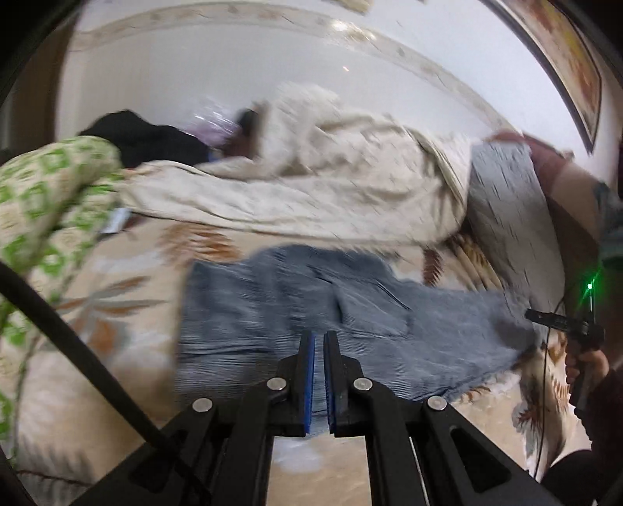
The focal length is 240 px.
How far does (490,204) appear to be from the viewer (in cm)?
52.3

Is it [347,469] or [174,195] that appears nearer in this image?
[347,469]

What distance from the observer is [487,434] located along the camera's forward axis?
0.581 feet

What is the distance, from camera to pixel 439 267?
471mm

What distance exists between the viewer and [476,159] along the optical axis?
556 mm

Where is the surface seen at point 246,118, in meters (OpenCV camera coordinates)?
(-0.143, -0.322, 0.410)

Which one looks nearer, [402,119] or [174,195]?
[174,195]

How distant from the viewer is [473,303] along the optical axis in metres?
0.360

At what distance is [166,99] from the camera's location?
0.520 m

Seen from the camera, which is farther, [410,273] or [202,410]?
[410,273]

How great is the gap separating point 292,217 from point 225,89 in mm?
566

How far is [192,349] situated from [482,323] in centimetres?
41.3

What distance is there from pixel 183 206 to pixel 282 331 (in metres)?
0.279

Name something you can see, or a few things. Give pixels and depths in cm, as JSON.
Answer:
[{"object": "grey pillow", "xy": [506, 206], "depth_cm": 51.0}, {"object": "patterned bed sheet", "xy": [128, 296], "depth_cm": 19.8}]

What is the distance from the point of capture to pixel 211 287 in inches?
7.99

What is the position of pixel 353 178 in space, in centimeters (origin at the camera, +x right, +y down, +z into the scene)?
(8.6, -21.1, 50.5)

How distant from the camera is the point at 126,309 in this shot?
186mm

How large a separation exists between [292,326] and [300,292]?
40 millimetres
